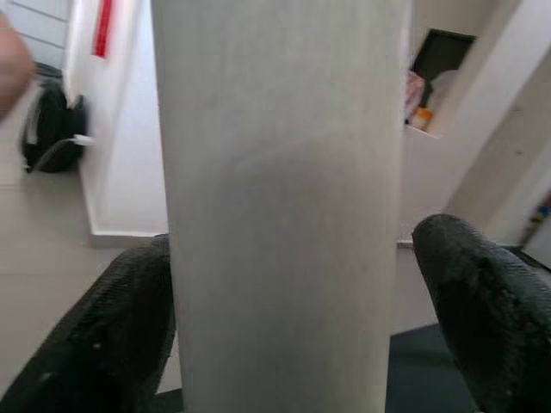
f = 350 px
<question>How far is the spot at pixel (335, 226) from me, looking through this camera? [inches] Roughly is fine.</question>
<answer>About 2 inches from the camera.</answer>
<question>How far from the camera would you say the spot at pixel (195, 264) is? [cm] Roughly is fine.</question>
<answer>That's 6 centimeters.</answer>
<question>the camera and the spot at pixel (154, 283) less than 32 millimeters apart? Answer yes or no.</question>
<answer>No</answer>
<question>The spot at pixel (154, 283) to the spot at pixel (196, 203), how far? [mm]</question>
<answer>Best guess: 24 millimeters.</answer>
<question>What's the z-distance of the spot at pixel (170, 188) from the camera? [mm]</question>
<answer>I'd estimate 63 millimeters.</answer>
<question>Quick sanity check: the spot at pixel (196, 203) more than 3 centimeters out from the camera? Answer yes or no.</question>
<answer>Yes</answer>
